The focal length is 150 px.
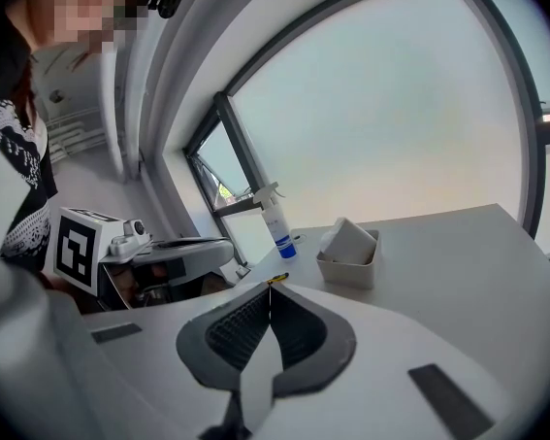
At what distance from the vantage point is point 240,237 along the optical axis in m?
1.689

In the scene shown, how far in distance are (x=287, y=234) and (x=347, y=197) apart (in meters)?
0.566

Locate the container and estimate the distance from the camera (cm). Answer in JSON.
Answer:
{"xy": [352, 270], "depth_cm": 26.1}

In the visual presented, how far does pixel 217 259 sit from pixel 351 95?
0.865 meters

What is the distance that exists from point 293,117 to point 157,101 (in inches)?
43.58

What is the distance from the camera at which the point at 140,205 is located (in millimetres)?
1817

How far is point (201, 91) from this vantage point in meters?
0.719

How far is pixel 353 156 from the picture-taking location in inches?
26.95

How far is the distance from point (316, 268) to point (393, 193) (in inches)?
24.89

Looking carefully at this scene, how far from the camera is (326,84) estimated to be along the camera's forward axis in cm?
56.0

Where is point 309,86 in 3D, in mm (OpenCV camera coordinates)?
(191, -710, 609)

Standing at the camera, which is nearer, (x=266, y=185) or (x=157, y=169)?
(x=266, y=185)

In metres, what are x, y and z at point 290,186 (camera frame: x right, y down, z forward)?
(0.109, -0.231, 1.012)

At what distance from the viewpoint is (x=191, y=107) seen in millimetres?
827

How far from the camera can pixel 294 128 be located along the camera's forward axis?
2.576 ft

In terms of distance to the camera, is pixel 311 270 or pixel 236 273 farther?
pixel 236 273

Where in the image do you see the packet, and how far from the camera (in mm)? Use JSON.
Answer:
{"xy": [348, 241], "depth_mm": 287}

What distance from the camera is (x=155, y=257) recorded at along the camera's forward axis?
0.112m

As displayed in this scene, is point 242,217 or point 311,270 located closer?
point 311,270
